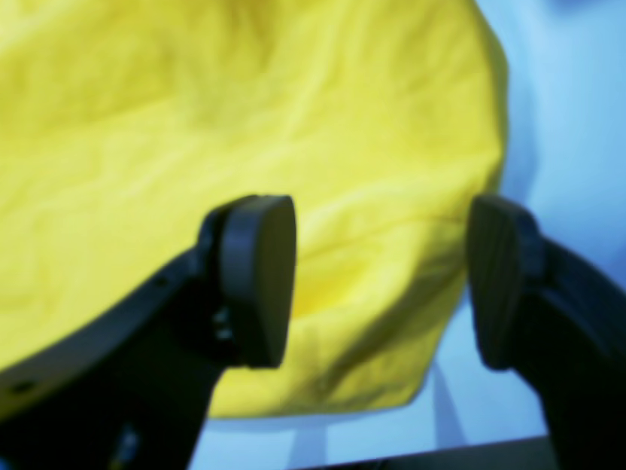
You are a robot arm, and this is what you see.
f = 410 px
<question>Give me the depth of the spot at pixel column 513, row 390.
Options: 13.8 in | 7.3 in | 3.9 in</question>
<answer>7.3 in</answer>
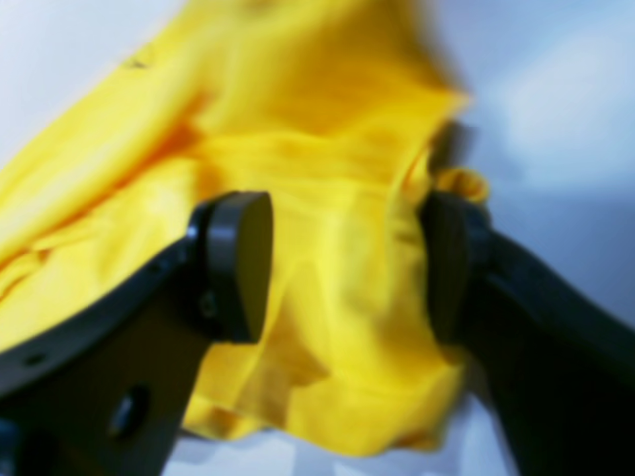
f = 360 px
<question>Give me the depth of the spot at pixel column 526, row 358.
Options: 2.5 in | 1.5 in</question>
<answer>2.5 in</answer>
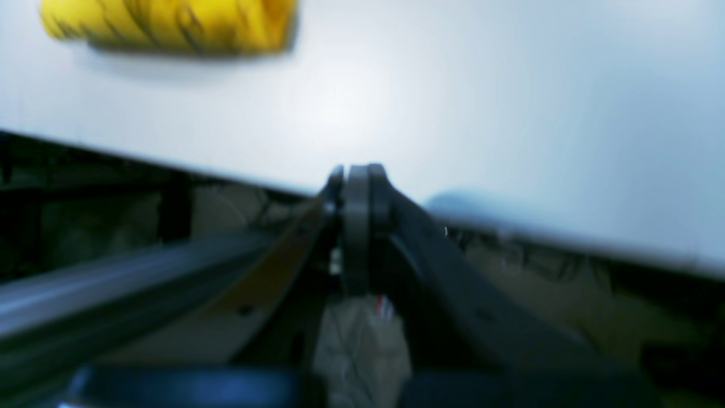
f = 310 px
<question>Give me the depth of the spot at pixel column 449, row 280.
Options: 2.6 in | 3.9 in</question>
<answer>2.6 in</answer>
